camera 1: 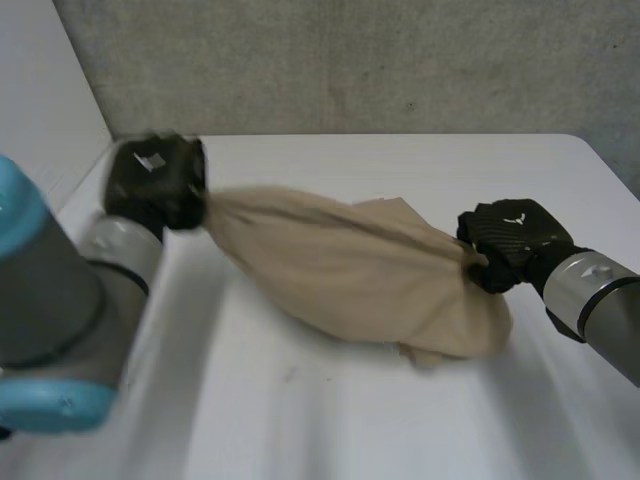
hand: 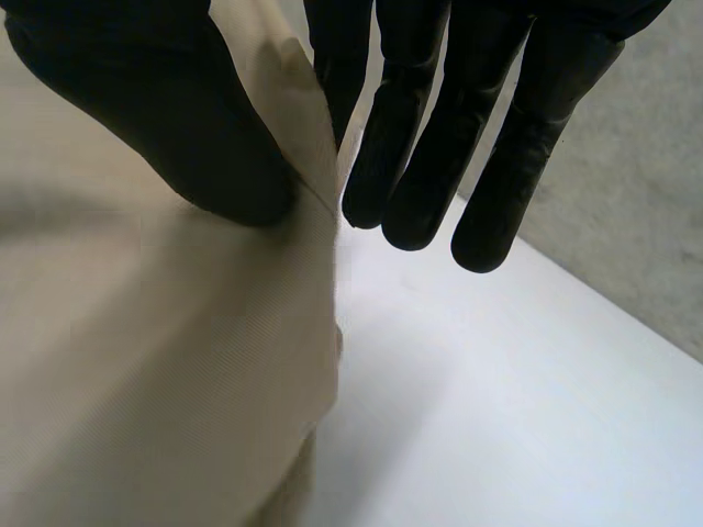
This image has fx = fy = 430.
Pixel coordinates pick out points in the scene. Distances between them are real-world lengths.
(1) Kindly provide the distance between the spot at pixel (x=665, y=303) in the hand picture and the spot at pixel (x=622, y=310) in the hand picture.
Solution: Approx. 2.0 in.
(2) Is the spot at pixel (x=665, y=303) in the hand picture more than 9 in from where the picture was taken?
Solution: Yep.
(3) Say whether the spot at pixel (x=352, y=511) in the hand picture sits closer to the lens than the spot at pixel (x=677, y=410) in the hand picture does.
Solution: Yep.
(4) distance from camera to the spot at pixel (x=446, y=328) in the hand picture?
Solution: Approx. 16.7 in.
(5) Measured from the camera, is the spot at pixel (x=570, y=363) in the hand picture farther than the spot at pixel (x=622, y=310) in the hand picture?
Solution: Nope.
